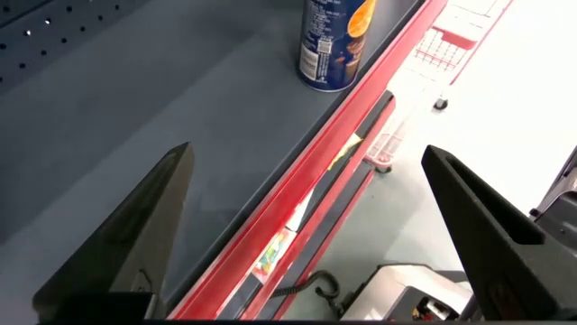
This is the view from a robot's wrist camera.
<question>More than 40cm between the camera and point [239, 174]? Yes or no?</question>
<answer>no</answer>
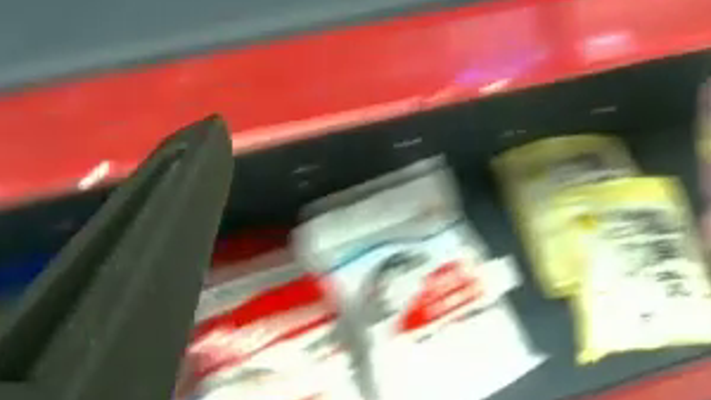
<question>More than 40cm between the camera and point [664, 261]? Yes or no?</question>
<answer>yes</answer>
